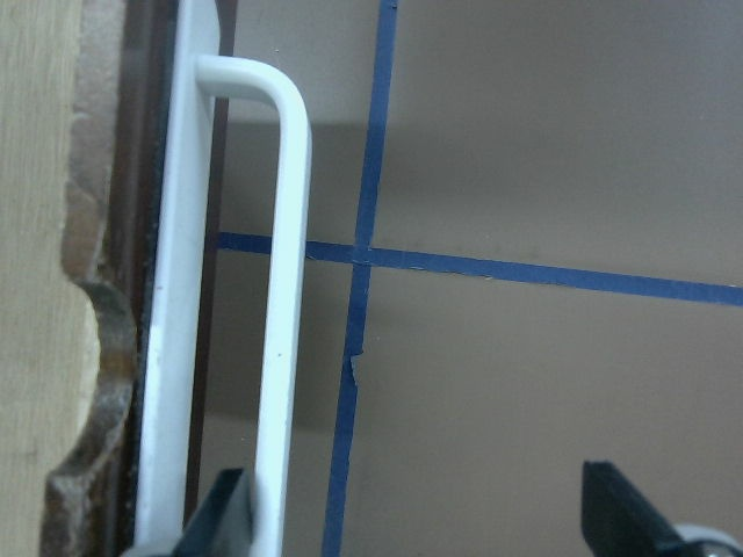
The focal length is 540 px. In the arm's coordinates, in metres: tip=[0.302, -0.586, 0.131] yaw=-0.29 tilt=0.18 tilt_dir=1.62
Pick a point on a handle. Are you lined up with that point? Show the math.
Handle: pixel (204, 76)
Going straight down, the gripper lands at: (412, 406)
Gap right in the image ≈ -0.054 m
Gap up in the image ≈ 0.112 m
Image right, in the arm's axes = (cos(yaw), sin(yaw)) = (cos(-0.29), sin(-0.29)) = (0.958, -0.286)
Image up, in the arm's axes = (-sin(yaw), cos(yaw)) = (0.286, 0.958)
Move = gap right × image right + gap up × image up = -0.054 × (0.958, -0.286) + 0.112 × (0.286, 0.958) = (-0.020, 0.123) m
Goal = tip + move = (0.302, -0.586) + (-0.020, 0.123) = (0.282, -0.463) m
Distance to move = √((-0.020)² + 0.123²) = 0.125 m
Lined up (within 0.02 m)? 0.125 ≥ 0.02, so no
